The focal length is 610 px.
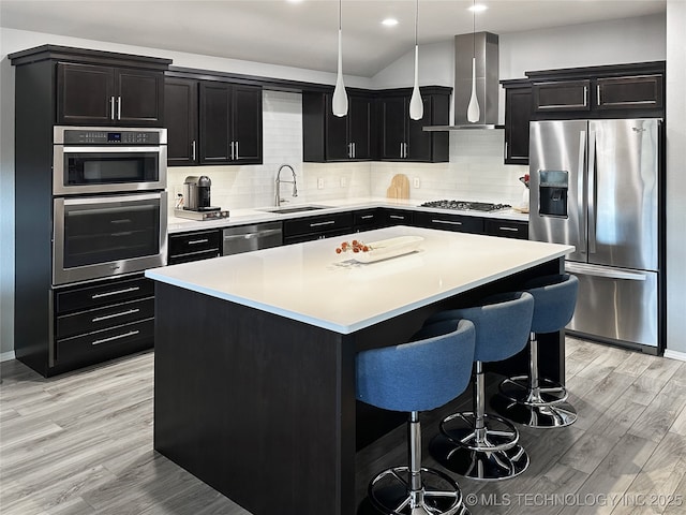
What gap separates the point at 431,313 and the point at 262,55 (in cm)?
355

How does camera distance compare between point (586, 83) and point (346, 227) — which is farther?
point (346, 227)

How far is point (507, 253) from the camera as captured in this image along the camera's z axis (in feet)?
11.7

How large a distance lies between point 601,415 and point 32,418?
130 inches

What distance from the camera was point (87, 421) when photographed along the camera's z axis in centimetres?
354

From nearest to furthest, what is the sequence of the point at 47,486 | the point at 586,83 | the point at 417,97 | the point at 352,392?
1. the point at 352,392
2. the point at 47,486
3. the point at 417,97
4. the point at 586,83

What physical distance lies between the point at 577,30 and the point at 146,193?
4092 mm

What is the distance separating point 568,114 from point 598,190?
70 centimetres

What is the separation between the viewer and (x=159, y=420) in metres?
3.15

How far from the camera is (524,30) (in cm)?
593

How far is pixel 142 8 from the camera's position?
4508 mm

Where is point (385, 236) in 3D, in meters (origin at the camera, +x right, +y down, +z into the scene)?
(0.29, -0.14, 4.17)

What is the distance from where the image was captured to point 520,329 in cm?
289

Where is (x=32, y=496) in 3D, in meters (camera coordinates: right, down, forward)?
(-1.40, 1.07, 2.77)

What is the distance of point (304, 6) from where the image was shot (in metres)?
4.88

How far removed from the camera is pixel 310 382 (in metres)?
2.37

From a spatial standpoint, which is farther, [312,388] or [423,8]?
[423,8]

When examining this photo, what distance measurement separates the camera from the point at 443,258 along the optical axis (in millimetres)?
3426

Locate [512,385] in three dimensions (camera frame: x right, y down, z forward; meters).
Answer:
(1.09, 0.82, 3.93)

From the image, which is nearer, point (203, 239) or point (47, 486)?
point (47, 486)

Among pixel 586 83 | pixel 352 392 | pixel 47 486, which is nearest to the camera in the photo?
pixel 352 392

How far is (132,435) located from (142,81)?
2.47 meters

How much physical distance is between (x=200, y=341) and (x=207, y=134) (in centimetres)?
295
